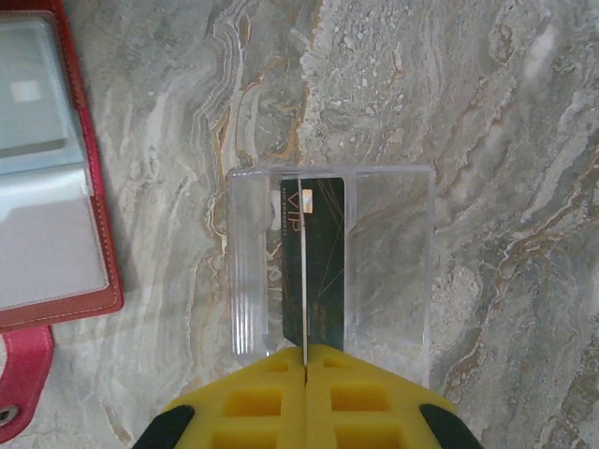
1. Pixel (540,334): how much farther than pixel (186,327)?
approx. 38 mm
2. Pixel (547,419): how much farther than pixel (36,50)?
approx. 78 mm
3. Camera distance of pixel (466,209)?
approx. 218 mm
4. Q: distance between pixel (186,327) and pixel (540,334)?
approx. 222 mm
